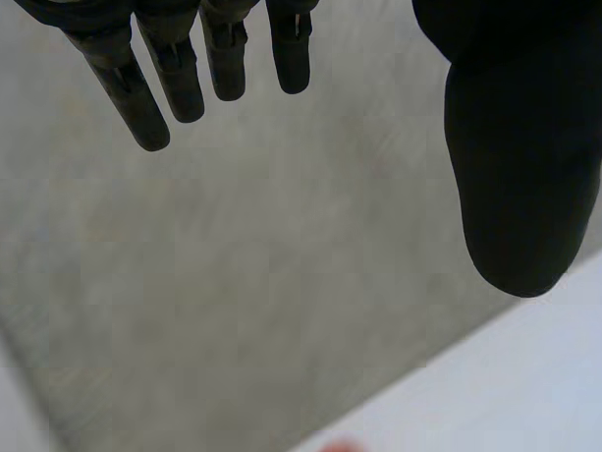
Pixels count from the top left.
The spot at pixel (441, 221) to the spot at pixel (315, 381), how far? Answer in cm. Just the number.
33.6

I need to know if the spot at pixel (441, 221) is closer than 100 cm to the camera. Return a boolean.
True

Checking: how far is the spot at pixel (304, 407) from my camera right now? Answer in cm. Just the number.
59.1

